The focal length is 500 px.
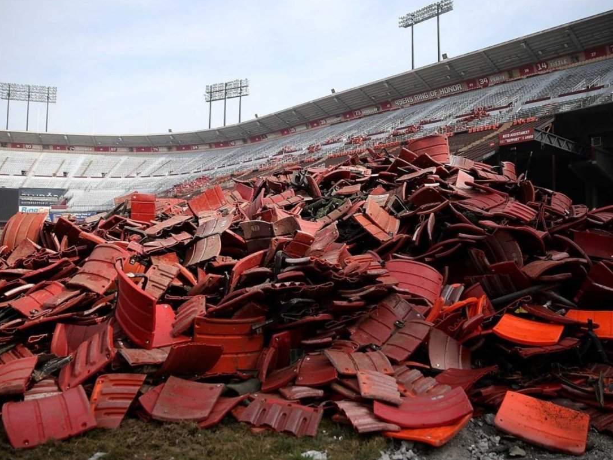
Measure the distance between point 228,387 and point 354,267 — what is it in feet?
6.32

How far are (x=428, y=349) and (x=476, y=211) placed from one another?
9.78ft

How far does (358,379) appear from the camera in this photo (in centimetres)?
441

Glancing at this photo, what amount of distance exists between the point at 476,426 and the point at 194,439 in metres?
2.36

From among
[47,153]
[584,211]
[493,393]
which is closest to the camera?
[493,393]

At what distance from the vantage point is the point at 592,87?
25365 mm

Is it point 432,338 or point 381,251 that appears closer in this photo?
point 432,338

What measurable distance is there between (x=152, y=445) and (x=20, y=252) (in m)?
5.93

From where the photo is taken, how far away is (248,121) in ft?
166

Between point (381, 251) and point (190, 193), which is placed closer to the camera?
point (381, 251)

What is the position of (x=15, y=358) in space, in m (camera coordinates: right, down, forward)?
(-3.14, 1.38, 5.34)

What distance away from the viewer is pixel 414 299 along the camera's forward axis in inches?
237

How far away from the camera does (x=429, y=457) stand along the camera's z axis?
3821 mm

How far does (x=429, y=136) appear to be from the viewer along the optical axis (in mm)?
10984

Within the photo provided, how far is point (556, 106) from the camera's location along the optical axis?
79.5ft

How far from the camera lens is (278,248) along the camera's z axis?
6.26m

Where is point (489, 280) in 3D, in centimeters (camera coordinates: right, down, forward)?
(229, 63, 626)

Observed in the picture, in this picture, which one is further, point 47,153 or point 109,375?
point 47,153

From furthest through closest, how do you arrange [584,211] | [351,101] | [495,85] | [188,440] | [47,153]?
[47,153]
[351,101]
[495,85]
[584,211]
[188,440]

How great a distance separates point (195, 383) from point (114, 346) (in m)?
0.96

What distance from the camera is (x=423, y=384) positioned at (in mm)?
4718

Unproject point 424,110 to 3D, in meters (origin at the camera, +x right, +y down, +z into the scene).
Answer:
(8.76, -8.87, 36.69)

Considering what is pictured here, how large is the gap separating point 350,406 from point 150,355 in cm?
197
